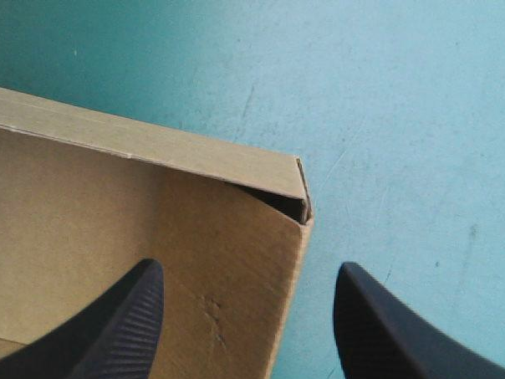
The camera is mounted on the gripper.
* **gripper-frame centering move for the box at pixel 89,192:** 4.2 inches to the left / 1.3 inches down
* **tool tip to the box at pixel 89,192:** 7.6 inches
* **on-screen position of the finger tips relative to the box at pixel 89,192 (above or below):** below
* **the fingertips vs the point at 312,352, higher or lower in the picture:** higher
